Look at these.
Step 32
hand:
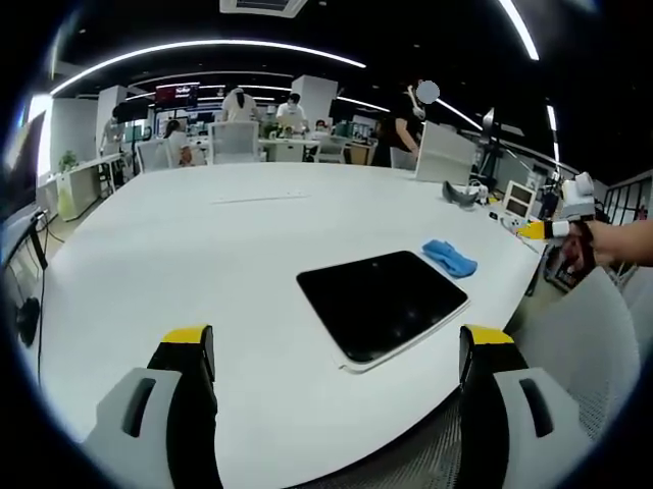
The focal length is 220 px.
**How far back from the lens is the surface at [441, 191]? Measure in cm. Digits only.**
109

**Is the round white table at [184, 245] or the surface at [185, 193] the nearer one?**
round white table at [184, 245]

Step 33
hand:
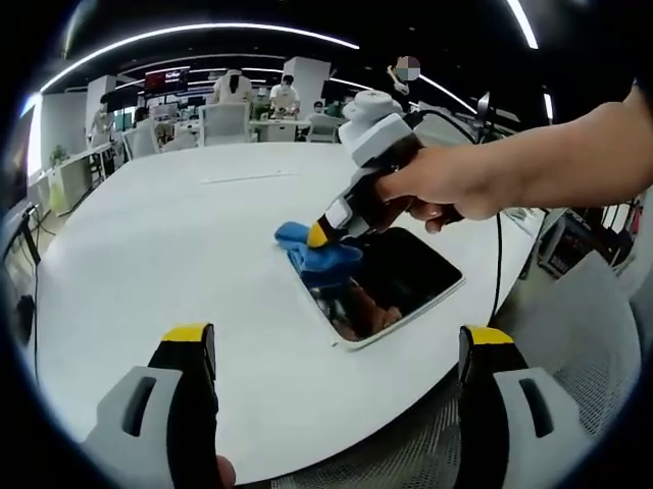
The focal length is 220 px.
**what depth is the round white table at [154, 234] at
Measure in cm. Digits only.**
28

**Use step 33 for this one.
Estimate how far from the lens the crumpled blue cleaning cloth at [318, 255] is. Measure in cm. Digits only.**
26

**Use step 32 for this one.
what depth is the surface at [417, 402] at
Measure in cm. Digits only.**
16

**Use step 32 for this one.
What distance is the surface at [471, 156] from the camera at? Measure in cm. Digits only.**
137

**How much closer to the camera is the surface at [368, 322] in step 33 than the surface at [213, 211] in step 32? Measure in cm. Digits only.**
25

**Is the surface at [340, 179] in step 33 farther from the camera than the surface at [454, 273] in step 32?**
yes

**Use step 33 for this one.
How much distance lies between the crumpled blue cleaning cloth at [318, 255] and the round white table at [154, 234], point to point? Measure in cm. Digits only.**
30

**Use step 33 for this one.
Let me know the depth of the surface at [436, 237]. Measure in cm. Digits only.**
41

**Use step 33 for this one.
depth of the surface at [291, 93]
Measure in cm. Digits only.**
324

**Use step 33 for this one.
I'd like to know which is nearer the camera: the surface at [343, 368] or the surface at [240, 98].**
surface at [343, 368]

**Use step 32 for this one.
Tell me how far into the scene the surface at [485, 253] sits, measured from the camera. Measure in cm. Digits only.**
48

